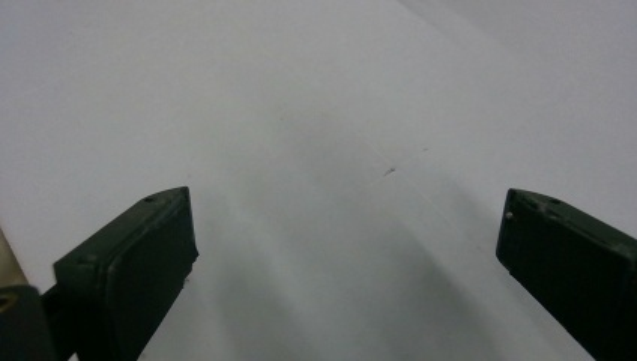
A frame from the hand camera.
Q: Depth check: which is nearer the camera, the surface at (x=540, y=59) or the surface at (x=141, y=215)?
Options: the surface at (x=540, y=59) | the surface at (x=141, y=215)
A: the surface at (x=141, y=215)
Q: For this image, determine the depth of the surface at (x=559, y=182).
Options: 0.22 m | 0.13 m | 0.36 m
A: 0.13 m
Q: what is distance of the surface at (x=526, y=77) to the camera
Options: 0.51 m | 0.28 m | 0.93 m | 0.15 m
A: 0.15 m
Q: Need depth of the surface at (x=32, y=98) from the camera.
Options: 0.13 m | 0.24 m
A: 0.13 m
